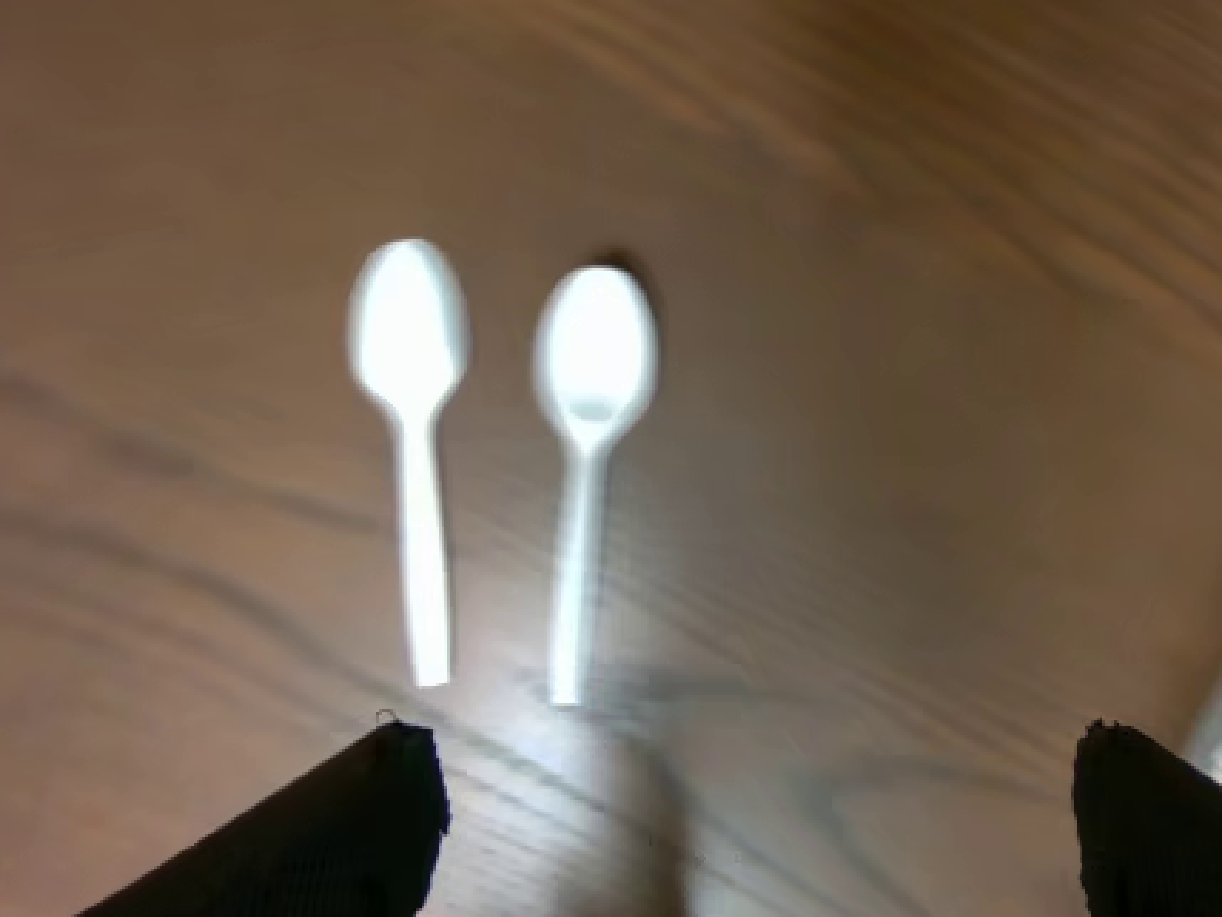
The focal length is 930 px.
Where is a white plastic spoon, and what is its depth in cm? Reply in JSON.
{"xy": [408, 314], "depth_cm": 34.2}
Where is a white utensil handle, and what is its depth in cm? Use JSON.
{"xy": [585, 474], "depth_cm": 35.2}
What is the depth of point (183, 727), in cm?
36.4
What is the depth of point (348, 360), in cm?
34.8
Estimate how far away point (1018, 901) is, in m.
0.37
